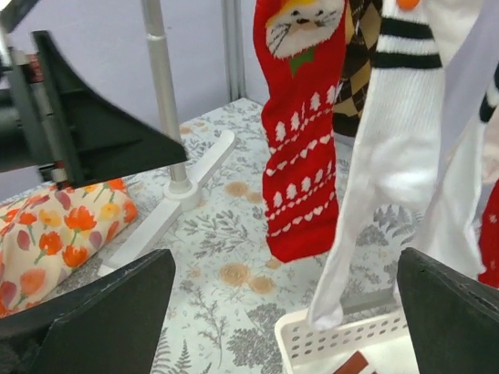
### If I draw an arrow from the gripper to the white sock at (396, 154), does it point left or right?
right

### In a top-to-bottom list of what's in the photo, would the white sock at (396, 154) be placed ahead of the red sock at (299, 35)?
no

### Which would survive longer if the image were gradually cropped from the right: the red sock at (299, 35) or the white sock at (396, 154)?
the red sock

